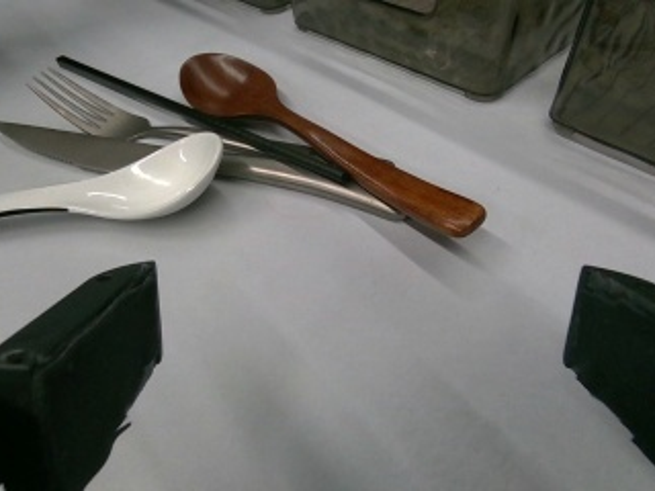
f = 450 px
### What's the z-distance of the spot at [328, 43] from the camera, in mm? Answer in JSON.
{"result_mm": 268}

### What's the z-distance of the spot at [177, 449] from the camera, in mm? Answer in JSON.
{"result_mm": 124}

### What's the z-distance of the spot at [129, 301] from the camera, in mm? Answer in JSON.
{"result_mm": 69}

### What's the z-distance of the spot at [641, 350] from the camera, in mm? Answer in JSON.
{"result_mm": 71}

### What's the z-distance of the spot at [490, 230] from the camera, in mm? Answer in JSON.
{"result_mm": 163}

### What's the z-distance of the spot at [148, 88] from the camera, in mm? Answer in JSON.
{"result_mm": 260}

### Find the distance between the spot at [129, 301] and the spot at [246, 158]. I need it in mm. Answer in JSON.
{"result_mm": 134}

